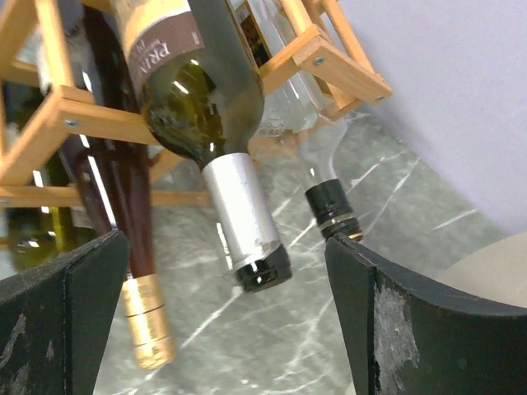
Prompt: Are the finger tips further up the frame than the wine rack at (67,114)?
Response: no

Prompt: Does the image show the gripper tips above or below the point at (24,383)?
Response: above

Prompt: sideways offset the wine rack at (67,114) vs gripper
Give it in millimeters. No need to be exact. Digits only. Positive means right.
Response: -89

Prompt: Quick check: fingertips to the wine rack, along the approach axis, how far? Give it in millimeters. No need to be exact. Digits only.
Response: 77

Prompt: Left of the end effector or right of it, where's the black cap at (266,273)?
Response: right

